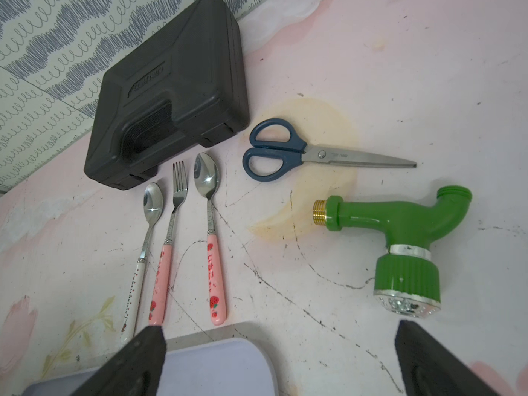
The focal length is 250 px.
- If depth is the z coordinate along the optical axis, pointing away from the lens, is the depth of the green hose nozzle at (412, 224) lower than that of the scissors at (292, 151)?
- Yes
- Which image half, left or right, should the arm drop a lid in so it is on the other side from the green hose nozzle at (412, 224)?
- Left
- Shove the scissors at (292, 151) toward the green hose nozzle at (412, 224): does it go right or left in this picture?
- Right
- Subtracting the camera distance of the green hose nozzle at (412, 224) from that of the scissors at (292, 151), is the result negative or positive?
- Positive
